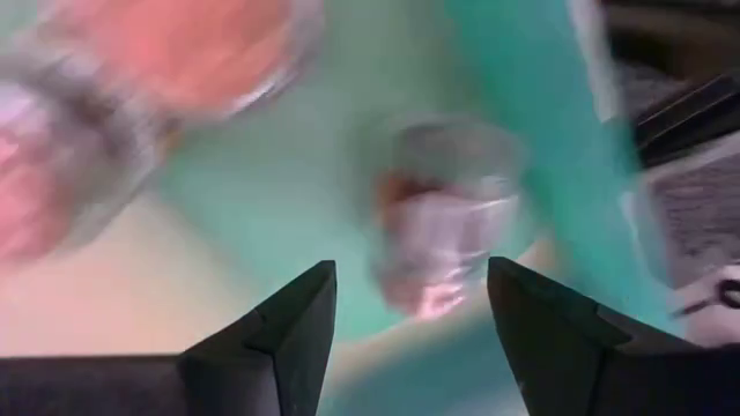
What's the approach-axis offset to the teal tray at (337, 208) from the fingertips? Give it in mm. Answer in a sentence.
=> The fingertips would draw even with the teal tray at (337, 208) after a forward move of 34 mm.
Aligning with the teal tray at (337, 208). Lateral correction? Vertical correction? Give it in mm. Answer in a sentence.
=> To line the gripper up with the teal tray at (337, 208), it should move 23 mm to the left and 7 mm up.
